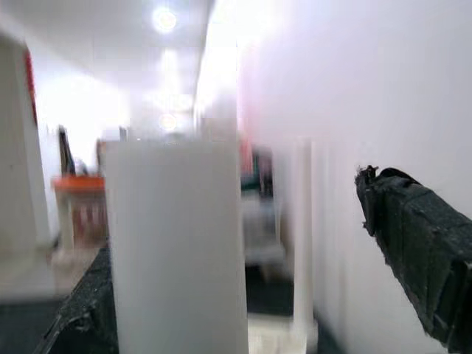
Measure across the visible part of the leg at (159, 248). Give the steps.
Physical size ≈ 2.8 cm
Edges: (110, 251), (242, 244)
Size in the image = √((242 − 110)² + (251 − 244)²) = 132 px
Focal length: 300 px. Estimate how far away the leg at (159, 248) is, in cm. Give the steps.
Depth = focal length × physical size / size in the image = 300 × 2.8 / 132 = 6.4 cm
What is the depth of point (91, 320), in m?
0.062
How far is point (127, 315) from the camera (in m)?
0.064
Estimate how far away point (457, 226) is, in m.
0.066
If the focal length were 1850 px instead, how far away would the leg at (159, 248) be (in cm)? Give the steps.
Depth = focal length × physical size / size in the image = 1850 × 2.8 / 132 = 39.2 cm
